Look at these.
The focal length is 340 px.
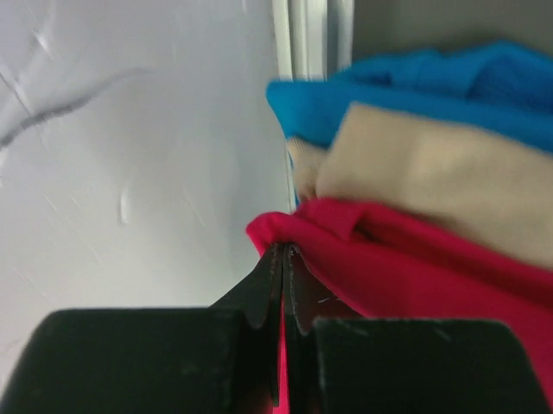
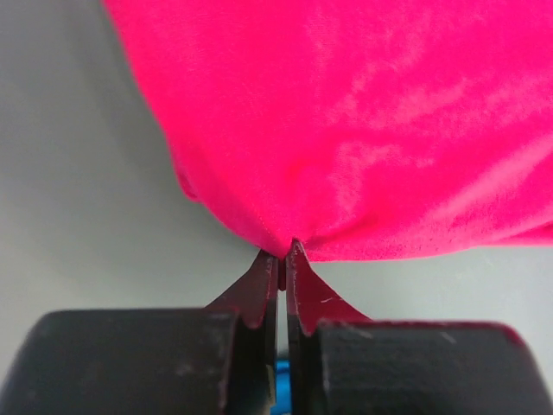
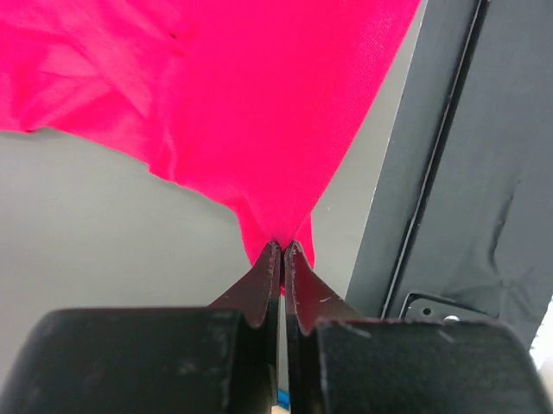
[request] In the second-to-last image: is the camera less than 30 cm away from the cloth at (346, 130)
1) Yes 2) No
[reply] 1
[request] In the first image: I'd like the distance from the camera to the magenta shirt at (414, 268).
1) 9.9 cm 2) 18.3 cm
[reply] 1
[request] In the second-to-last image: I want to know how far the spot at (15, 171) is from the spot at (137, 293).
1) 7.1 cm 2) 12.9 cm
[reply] 1
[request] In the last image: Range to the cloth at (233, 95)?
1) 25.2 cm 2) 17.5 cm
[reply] 1
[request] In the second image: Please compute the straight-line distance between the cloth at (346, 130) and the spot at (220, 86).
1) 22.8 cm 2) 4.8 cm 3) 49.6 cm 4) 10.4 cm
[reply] 2
